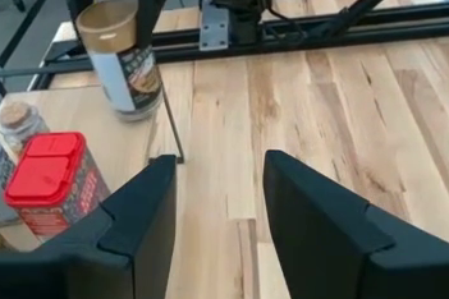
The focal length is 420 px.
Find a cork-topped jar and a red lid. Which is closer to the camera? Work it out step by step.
Cork-topped jar: at (22, 124), depth ≈ 38.2 cm
Red lid: at (39, 185), depth ≈ 28.7 cm
Depths: 28.7 < 38.2
Closer: red lid
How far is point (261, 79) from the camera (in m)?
0.674
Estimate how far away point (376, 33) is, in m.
0.688
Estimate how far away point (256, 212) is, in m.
0.500
